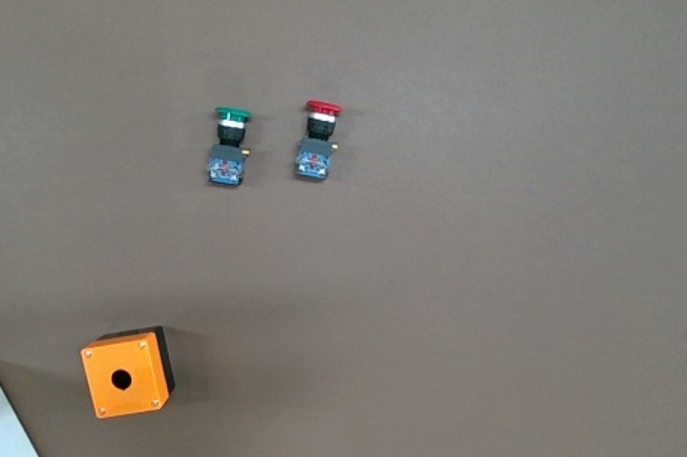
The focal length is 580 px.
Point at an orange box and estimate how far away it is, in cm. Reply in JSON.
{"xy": [129, 375], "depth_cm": 61.6}
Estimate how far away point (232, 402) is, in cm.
67.4
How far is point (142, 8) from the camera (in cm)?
60.3
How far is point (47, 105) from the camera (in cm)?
62.1
